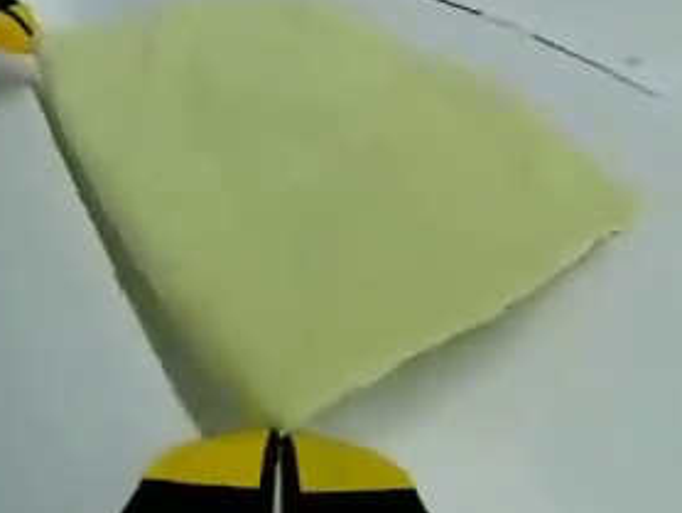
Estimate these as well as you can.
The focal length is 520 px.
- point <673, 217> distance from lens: 22.7 cm
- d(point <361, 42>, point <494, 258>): 21.7 cm
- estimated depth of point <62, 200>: 23.6 cm
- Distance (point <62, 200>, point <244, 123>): 10.5 cm
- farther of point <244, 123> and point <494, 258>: Point <244, 123>
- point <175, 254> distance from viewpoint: 20.3 cm
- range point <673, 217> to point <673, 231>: 1.2 cm
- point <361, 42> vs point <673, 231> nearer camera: Point <673, 231>
